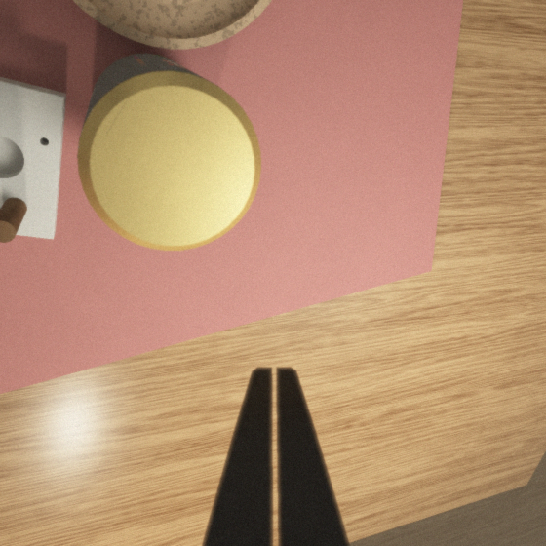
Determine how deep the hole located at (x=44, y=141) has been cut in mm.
9
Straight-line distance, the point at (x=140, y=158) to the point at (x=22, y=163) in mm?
137
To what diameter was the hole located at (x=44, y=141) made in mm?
4
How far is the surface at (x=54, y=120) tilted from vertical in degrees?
90
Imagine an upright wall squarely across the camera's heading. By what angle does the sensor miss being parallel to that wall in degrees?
55
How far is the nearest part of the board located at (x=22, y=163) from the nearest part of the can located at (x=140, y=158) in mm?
13
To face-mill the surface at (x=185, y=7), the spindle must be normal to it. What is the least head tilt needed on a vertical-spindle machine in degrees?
15
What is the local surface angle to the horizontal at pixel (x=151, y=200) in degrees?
0
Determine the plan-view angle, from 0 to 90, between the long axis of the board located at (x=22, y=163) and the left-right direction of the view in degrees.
73
